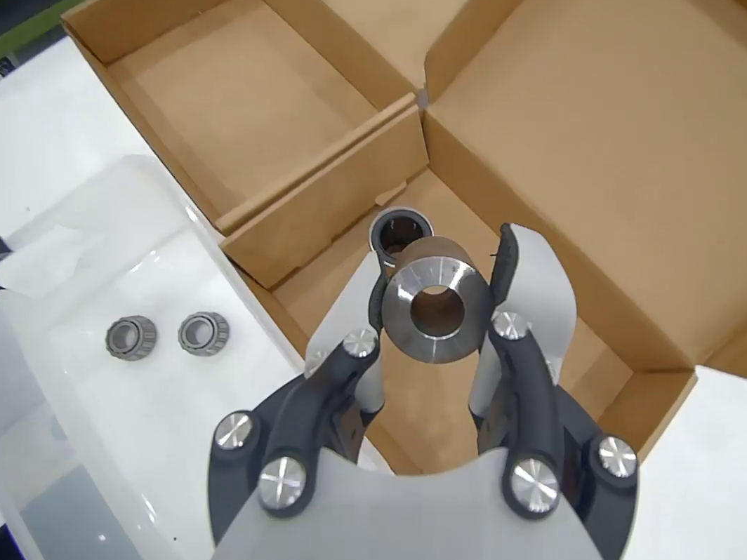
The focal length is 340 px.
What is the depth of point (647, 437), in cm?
22.9
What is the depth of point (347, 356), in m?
0.09
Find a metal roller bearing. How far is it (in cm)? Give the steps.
Position in the image: (201, 332)
Edge pixels: (203, 311), (203, 356)
Size in the image = 356 − 311 = 45 px
Real size ≈ 3.7 cm
Depth = focal length × real size / size in the image = 340 × 3.7 / 45 = 28.0 cm
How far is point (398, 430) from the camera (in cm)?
28.0
